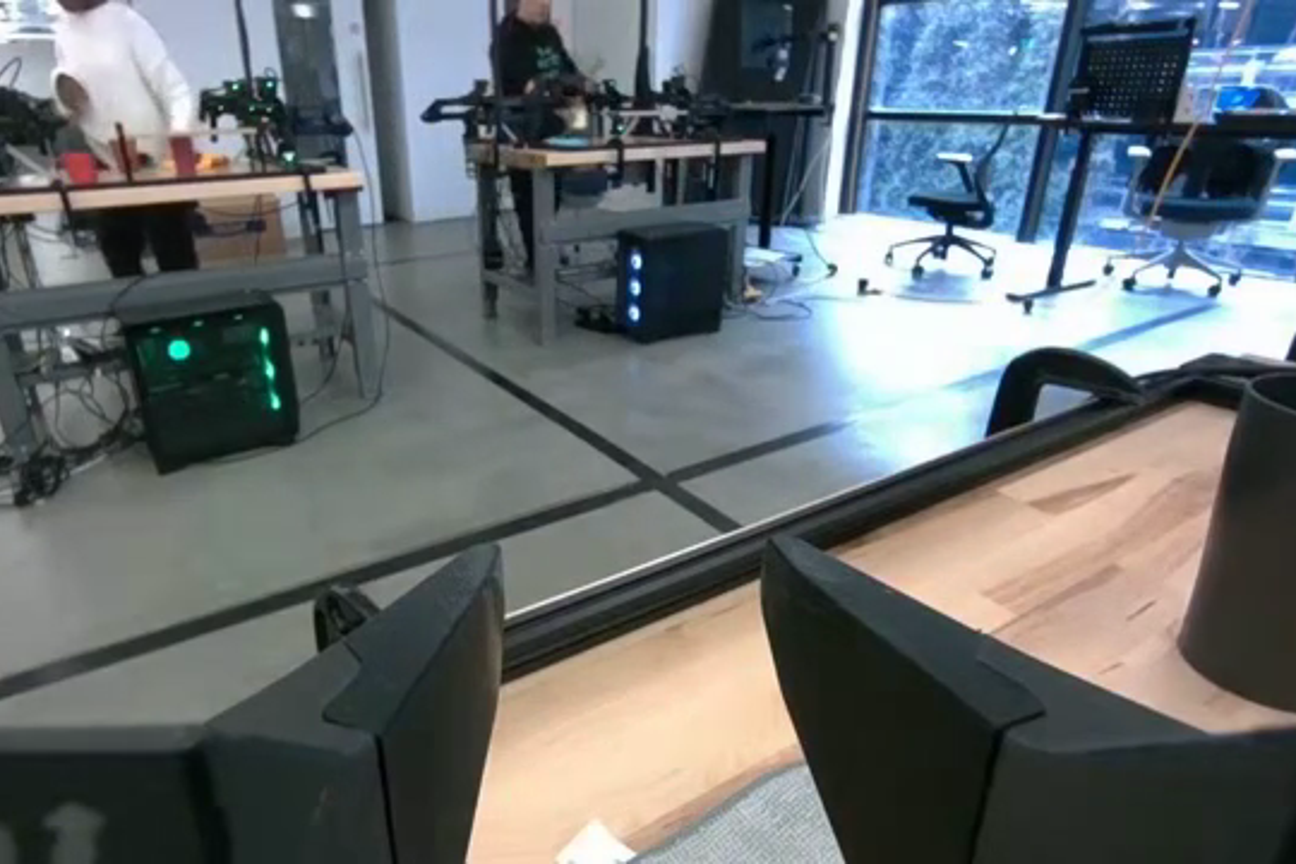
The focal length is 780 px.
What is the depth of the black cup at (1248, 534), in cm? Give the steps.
Physical size ≈ 13.5 cm
Edge pixels: (1248, 392), (1248, 697)
Size in pixels = 697 - 392 = 305 px
Depth = focal length · physical size / size in pixels = 780 · 13.5 / 305 = 34.5 cm
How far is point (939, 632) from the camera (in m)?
0.075
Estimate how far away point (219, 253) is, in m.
2.991
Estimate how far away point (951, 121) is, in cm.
470.6
